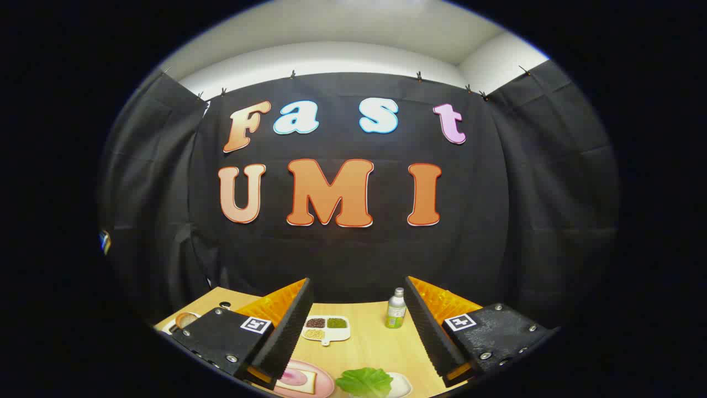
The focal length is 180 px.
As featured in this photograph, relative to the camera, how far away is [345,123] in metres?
0.767

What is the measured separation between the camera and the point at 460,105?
818 millimetres

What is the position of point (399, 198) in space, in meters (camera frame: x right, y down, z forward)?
(0.178, -0.042, 0.774)

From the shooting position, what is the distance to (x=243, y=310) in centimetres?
7.2

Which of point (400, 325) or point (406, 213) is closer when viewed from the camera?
point (400, 325)

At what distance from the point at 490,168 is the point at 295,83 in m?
1.255

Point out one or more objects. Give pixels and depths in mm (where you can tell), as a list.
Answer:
- pale wooden tabletop (364, 342)
- small white tray (402, 384)
- crinkled green leafy greens (364, 381)
- white divided dish (326, 330): 442 mm
- round pink plate (326, 384)

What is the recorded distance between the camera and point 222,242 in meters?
0.769

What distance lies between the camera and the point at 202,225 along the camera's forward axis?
73.1 cm

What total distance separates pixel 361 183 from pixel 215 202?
30.92 inches

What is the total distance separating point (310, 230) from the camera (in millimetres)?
759

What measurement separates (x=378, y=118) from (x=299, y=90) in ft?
1.606

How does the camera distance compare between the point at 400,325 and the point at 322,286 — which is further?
the point at 322,286

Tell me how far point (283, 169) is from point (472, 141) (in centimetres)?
100.7

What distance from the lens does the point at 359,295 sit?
30.15 inches

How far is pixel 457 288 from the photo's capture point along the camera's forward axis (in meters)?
0.794

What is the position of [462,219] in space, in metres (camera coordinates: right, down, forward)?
(0.518, 0.072, 0.799)

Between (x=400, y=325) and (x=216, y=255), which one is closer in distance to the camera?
(x=400, y=325)
